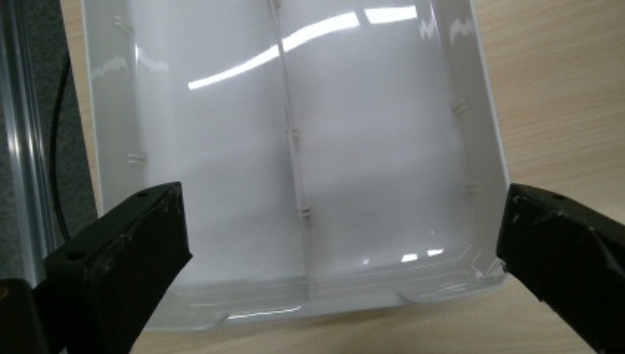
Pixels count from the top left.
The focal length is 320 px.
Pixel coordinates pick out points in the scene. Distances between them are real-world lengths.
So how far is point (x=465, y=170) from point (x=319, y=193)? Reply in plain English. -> It's about 7.3 centimeters.
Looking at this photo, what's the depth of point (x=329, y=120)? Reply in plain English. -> About 16.5 centimeters from the camera.
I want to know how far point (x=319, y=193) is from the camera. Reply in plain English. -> Point (x=319, y=193) sits about 16.4 centimeters away.
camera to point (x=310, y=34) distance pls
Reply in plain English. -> Its depth is about 16.9 centimeters.
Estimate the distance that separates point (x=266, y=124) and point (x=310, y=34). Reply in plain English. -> Straight line: 5.3 centimeters.
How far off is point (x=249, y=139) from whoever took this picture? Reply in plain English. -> 16.8 centimeters.
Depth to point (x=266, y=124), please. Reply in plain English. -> It's roughly 16.8 centimeters from the lens.
